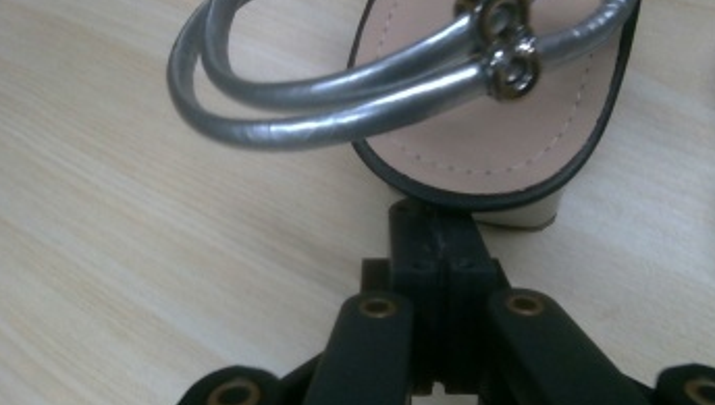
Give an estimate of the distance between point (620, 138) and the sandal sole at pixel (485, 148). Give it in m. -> They're about 0.064 m apart.
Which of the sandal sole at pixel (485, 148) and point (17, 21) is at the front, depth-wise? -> The nearer one is the sandal sole at pixel (485, 148).
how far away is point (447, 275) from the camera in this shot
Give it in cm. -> That's 7.7 cm.
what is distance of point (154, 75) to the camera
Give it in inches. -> Estimated at 6.9 in.
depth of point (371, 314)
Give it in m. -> I'd estimate 0.070 m.
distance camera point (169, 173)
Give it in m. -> 0.164 m or so.
